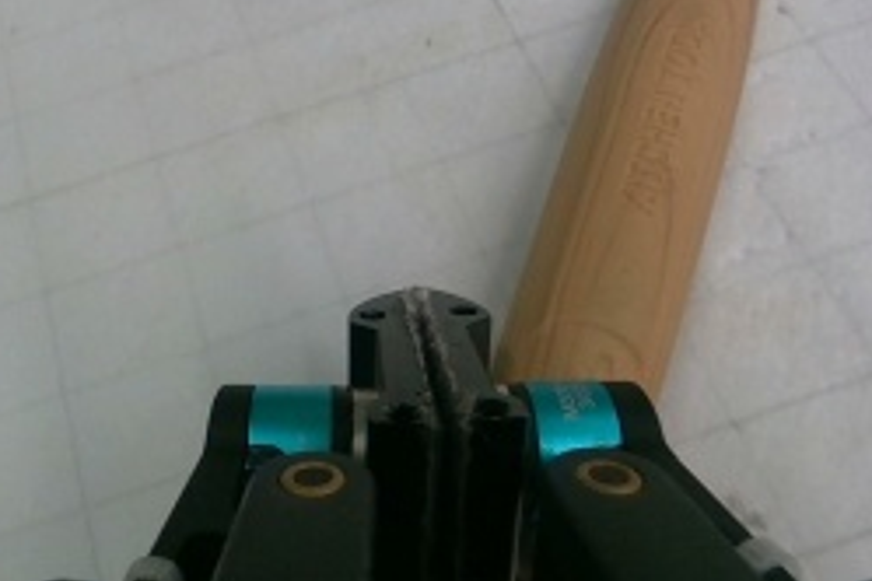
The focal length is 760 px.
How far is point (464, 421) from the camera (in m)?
0.07
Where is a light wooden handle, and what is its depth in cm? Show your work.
Position in the image: (642, 173)
Endpoints: (577, 127), (718, 168)
Size in pixels = √((718 - 577)² + (168 - 127)²) = 147 px
Real size ≈ 2.1 cm
Depth = focal length · real size / size in pixels = 760 · 2.1 / 147 = 10.9 cm
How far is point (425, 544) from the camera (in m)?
0.08
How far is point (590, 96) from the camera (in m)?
0.12
